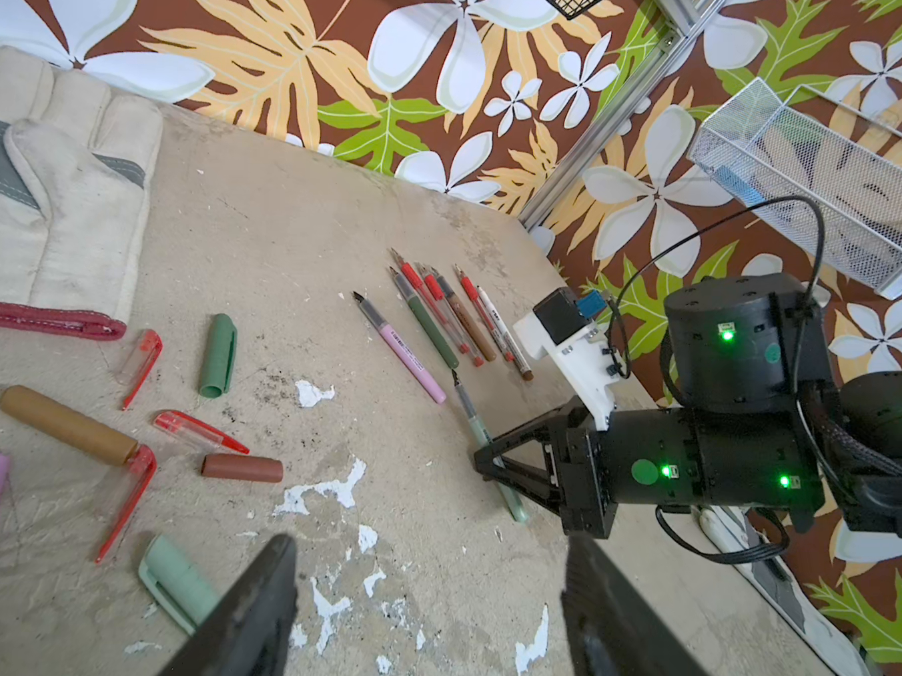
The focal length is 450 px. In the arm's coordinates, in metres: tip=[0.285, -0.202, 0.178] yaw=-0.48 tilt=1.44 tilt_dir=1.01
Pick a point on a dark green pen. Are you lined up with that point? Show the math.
Dark green pen: pixel (401, 283)
Where the gripper would land if lowered straight down: below the picture
Offset right in the picture ≈ 0.059 m
Offset up in the picture ≈ 0.345 m
Picture right, in the arm's axes = (cos(yaw), sin(yaw)) = (cos(-0.48), sin(-0.48)) = (0.887, -0.462)
Picture up, in the arm's axes = (-sin(yaw), cos(yaw)) = (0.462, 0.887)
Move = offset right · picture right + offset up · picture up = 0.059 · (0.887, -0.462) + 0.345 · (0.462, 0.887) = (0.212, 0.279) m
Target = tip + move = (0.285, -0.202) + (0.212, 0.279) = (0.497, 0.077) m
Distance to move = √(0.212² + 0.279²) = 0.350 m
Lined up (within 0.02 m)? 0.350 ≥ 0.02, so no
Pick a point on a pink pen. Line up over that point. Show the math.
Pink pen: pixel (396, 343)
Where the gripper would land if lowered straight down: below the picture
Offset right in the picture ≈ 0.060 m
Offset up in the picture ≈ 0.255 m
Picture right, in the arm's axes = (cos(yaw), sin(yaw)) = (cos(-0.48), sin(-0.48)) = (0.887, -0.462)
Picture up, in the arm's axes = (-sin(yaw), cos(yaw)) = (0.462, 0.887)
Move = offset right · picture right + offset up · picture up = 0.060 · (0.887, -0.462) + 0.255 · (0.462, 0.887) = (0.171, 0.198) m
Target = tip + move = (0.285, -0.202) + (0.171, 0.198) = (0.456, -0.004) m
Distance to move = √(0.171² + 0.198²) = 0.262 m
Already lined up (within 0.02 m)? 0.262 ≥ 0.02, so no
